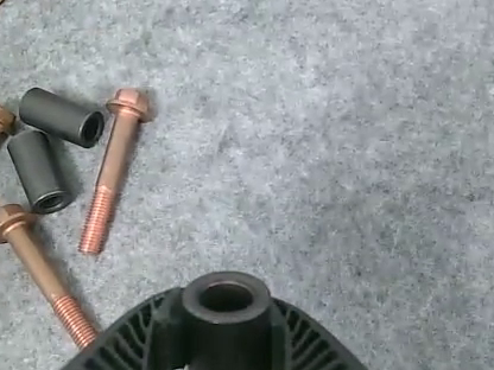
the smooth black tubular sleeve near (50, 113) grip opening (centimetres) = 1.7
